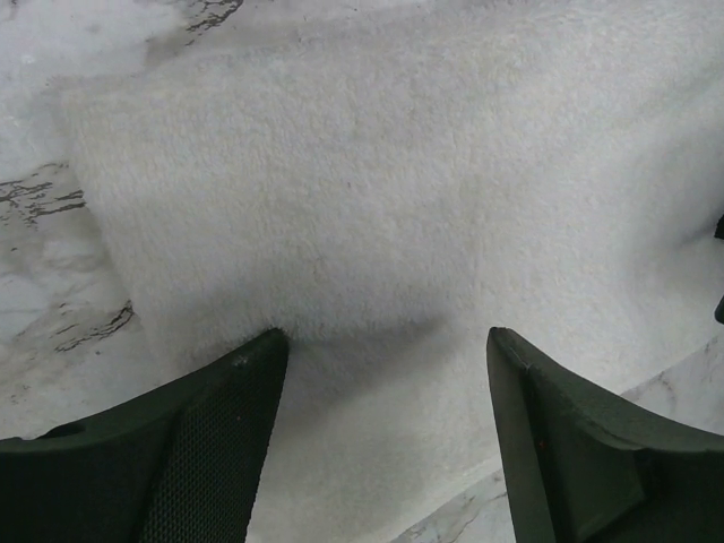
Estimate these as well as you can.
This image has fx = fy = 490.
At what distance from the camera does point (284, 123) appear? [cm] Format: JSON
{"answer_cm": 13.6}

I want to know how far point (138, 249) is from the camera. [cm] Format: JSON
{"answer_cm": 13.5}

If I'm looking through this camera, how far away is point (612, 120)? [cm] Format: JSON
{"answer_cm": 17.3}

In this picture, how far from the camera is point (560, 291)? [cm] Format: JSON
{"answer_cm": 18.9}

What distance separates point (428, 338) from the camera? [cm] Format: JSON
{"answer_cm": 17.1}

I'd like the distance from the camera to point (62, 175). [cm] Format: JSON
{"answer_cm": 12.6}

